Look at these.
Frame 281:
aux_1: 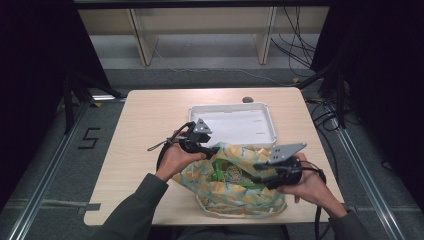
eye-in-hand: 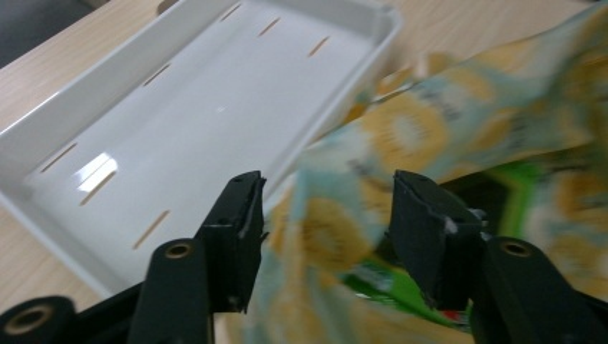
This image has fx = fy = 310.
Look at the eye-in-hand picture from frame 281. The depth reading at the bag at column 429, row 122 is one hundred ninety-two millimetres.
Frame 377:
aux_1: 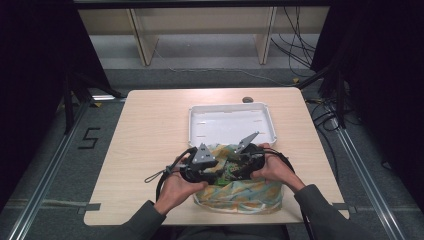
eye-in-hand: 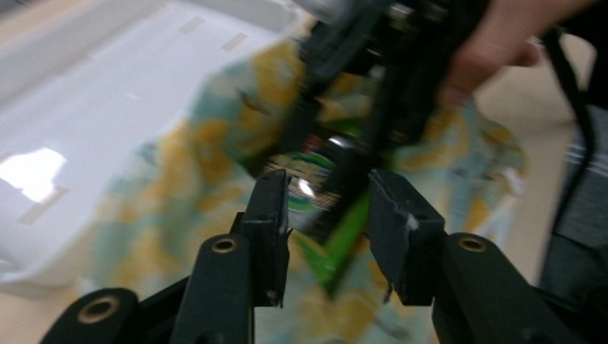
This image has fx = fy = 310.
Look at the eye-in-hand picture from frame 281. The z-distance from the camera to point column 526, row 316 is forty-nine millimetres.
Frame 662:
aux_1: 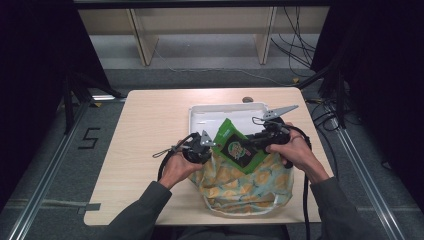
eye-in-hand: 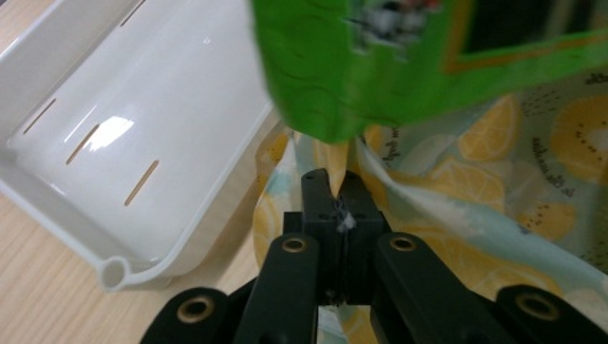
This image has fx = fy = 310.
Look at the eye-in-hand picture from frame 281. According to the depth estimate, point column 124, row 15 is three hundred seventy-four millimetres from the camera.
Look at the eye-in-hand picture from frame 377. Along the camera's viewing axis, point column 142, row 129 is two hundred ninety-one millimetres out.
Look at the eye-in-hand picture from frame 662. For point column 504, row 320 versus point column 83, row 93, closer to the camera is point column 504, row 320.
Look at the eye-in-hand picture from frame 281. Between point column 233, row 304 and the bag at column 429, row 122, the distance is one hundred sixty-three millimetres.
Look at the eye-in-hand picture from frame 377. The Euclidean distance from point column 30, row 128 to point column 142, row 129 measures one hundred nine millimetres.
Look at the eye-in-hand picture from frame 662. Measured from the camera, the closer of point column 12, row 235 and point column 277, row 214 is point column 277, row 214.
